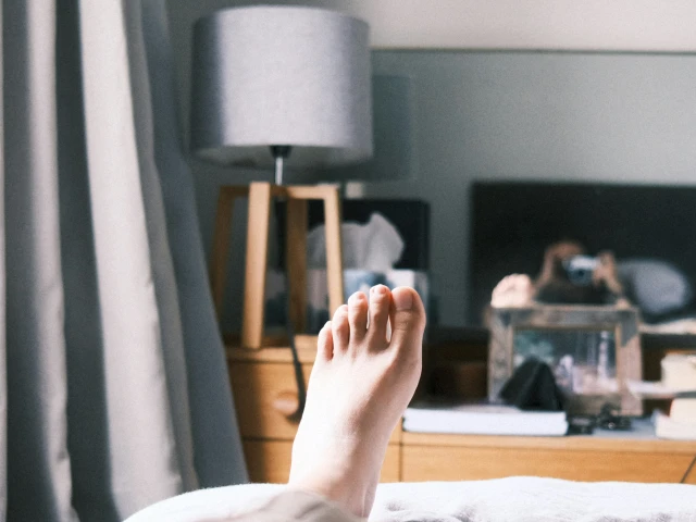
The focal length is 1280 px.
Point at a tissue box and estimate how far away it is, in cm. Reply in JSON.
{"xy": [356, 285], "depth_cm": 206.8}
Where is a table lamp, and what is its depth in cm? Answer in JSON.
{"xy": [278, 126], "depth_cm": 191.3}
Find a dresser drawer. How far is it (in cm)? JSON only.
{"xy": [595, 467], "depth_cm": 192.8}
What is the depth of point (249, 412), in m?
1.98
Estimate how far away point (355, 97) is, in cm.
195.4
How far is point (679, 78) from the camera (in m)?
2.16
